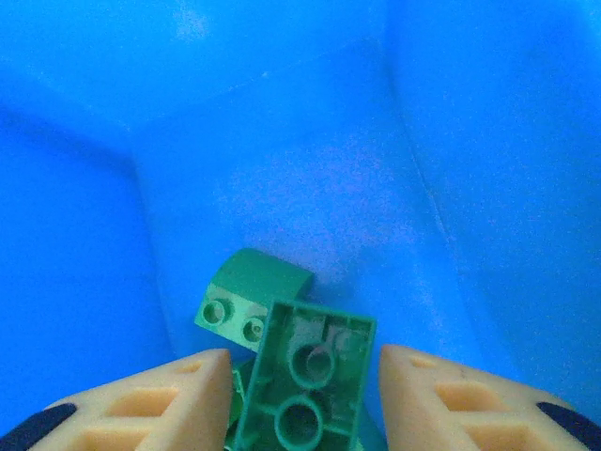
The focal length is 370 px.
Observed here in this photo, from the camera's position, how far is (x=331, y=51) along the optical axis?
0.526 feet

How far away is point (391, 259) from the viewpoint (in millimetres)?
149

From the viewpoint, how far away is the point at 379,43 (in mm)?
156

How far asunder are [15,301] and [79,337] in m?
0.024

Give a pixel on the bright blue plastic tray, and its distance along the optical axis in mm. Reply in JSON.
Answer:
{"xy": [282, 141], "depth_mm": 163}

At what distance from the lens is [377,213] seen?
0.152m

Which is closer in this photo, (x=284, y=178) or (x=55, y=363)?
(x=55, y=363)

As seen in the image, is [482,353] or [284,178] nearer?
[482,353]

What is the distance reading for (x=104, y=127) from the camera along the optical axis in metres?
0.162

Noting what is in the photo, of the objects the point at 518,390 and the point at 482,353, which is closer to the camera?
the point at 518,390

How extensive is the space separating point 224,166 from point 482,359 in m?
0.133

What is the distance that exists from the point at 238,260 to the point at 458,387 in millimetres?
92

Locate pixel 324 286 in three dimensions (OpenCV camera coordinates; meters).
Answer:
(0.009, 0.025, 0.153)

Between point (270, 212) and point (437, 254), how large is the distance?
7.1cm

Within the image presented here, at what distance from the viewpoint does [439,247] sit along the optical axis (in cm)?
14.5

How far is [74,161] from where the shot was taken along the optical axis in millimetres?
142

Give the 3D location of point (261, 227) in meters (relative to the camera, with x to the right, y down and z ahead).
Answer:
(-0.018, 0.001, 0.161)

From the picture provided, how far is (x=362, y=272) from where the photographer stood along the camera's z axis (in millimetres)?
151
